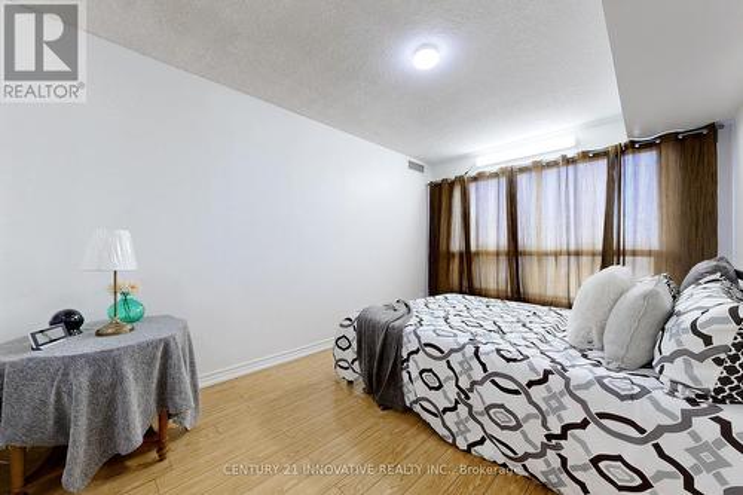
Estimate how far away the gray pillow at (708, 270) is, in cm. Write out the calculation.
Opposite edges: (679, 286), (742, 276)
Actual size ≈ 36.8 cm
Size in the image = √((742 − 679)² + (286 − 276)²) = 64 px
Focal length ≈ 280 px
Distance = focal length × actual size / size in the image = 280 × 36.8 / 64 = 161.0 cm
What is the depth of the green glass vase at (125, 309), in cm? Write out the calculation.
Opposite edges: (107, 309), (145, 309)
Actual size ≈ 22.3 cm
Size in the image = 145 − 107 = 38 px
Distance = focal length × actual size / size in the image = 280 × 22.3 / 38 = 164.3 cm
